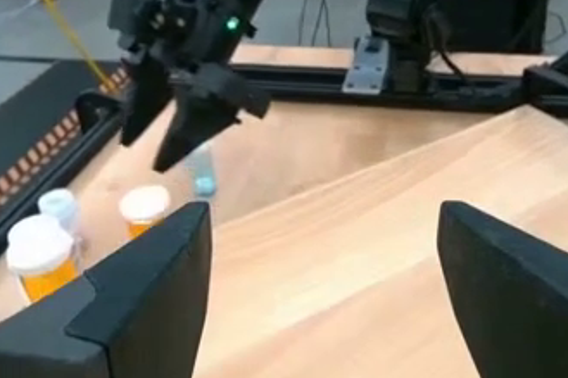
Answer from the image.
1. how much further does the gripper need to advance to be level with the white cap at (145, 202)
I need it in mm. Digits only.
347
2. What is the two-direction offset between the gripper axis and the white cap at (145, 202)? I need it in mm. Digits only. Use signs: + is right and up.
(-129, -177)
